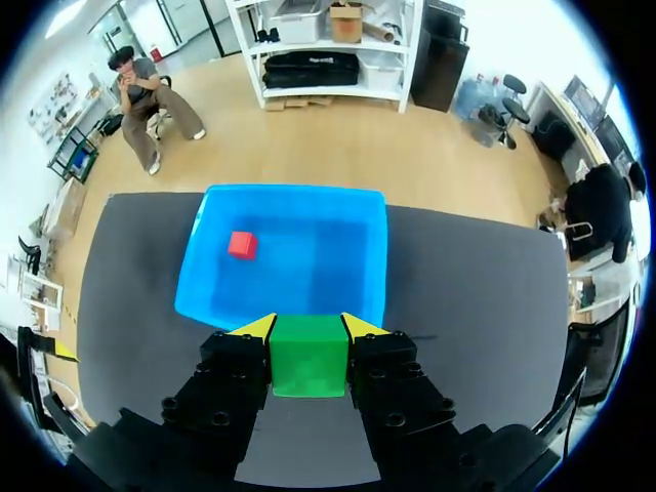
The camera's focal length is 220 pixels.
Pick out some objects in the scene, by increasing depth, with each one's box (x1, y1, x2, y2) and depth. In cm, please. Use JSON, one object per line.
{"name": "red cube", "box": [229, 232, 257, 260], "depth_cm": 26.8}
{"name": "blue plastic tray", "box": [175, 184, 387, 331], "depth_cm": 28.8}
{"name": "white plastic bin", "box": [358, 51, 403, 91], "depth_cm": 109.9}
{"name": "black bag", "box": [262, 51, 360, 88], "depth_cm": 121.3}
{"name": "white shelf", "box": [263, 83, 401, 100], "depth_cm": 128.5}
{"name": "black office chair", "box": [147, 76, 172, 140], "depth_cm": 156.9}

